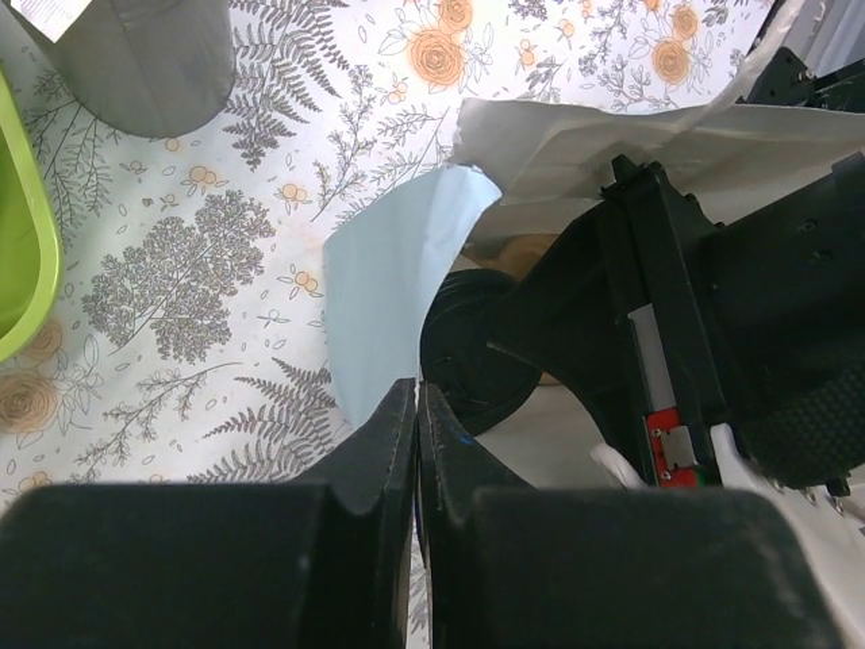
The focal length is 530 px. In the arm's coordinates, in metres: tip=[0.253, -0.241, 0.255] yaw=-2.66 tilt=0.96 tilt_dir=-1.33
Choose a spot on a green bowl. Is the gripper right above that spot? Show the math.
Green bowl: at (37, 296)
Going straight down, the gripper lands at: (317, 368)
Offset right in the image ≈ -0.145 m
Offset up in the image ≈ 0.038 m
Image right, in the arm's axes = (cos(yaw), sin(yaw)) = (cos(-2.66), sin(-2.66)) = (-0.886, -0.463)
Image up, in the arm's axes = (-sin(yaw), cos(yaw)) = (0.463, -0.886)
Move = offset right × image right + offset up × image up = -0.145 × (-0.886, -0.463) + 0.038 × (0.463, -0.886) = (0.146, 0.033) m
Goal = tip + move = (0.253, -0.241) + (0.146, 0.033) = (0.399, -0.208) m
Distance to move = √(0.146² + 0.033²) = 0.150 m
Lined up (within 0.02 m)? 0.150 ≥ 0.02, so no
